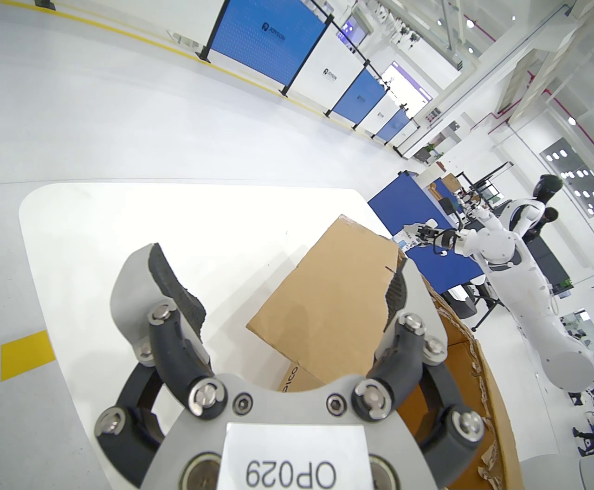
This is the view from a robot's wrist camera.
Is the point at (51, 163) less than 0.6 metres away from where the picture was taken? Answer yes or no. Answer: No.
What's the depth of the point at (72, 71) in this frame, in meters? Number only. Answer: 1.17
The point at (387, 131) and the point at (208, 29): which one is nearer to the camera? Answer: point at (208, 29)
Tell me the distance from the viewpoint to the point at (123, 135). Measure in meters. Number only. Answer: 1.17
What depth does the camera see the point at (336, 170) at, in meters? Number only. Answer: 2.90
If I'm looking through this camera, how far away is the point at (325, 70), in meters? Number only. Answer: 3.30
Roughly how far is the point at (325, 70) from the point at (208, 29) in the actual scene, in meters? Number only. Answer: 1.87
